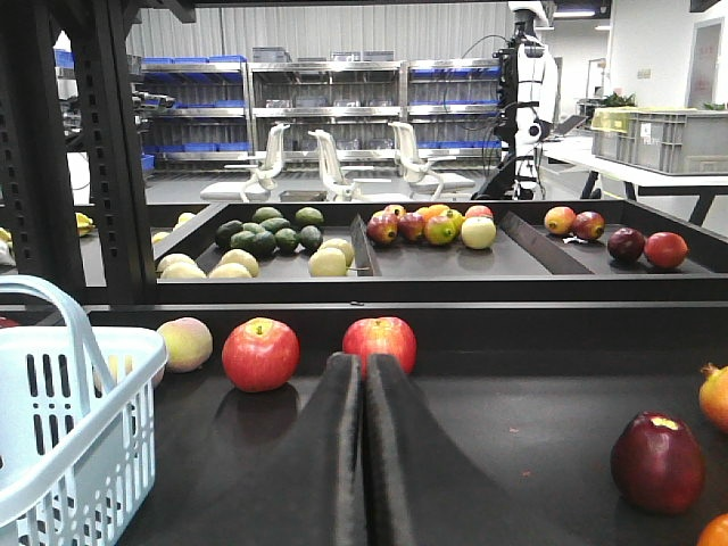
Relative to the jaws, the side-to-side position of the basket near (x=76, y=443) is 18.8 cm left.
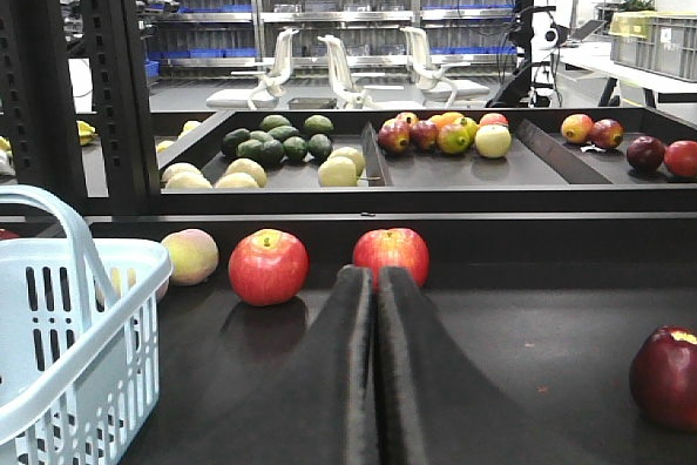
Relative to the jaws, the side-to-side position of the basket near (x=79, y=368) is 18.8 cm left.
